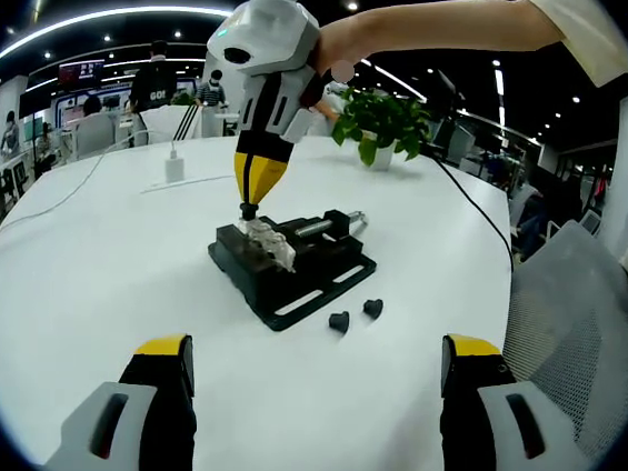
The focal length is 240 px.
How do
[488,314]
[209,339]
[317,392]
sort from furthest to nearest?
[488,314]
[209,339]
[317,392]

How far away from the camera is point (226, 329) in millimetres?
166

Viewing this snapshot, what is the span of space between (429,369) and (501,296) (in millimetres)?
200

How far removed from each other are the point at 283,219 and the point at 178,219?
15.8 cm

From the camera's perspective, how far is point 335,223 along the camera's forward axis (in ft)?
0.898

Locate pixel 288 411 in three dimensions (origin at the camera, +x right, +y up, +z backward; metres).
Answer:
(-0.016, -0.111, -0.117)

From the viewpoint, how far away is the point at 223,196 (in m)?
0.392

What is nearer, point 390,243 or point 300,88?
point 300,88

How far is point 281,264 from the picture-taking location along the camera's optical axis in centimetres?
19.5

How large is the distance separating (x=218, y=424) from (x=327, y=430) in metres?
0.067

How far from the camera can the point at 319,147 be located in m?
1.042

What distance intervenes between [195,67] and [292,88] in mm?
6662

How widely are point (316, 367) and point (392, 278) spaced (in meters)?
0.147

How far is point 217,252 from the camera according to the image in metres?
0.219

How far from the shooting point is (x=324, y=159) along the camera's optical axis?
2.593 ft

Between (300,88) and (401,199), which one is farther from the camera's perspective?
(401,199)

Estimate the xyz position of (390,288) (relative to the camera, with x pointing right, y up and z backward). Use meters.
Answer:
(0.084, -0.057, -0.243)

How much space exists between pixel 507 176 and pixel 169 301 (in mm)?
5313

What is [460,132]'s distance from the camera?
4267mm

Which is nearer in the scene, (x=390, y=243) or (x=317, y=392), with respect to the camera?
(x=317, y=392)

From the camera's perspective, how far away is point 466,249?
35.8cm

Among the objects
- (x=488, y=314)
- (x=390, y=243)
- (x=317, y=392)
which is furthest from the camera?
(x=390, y=243)

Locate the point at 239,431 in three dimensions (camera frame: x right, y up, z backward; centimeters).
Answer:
(-4.4, -11.7, -9.8)
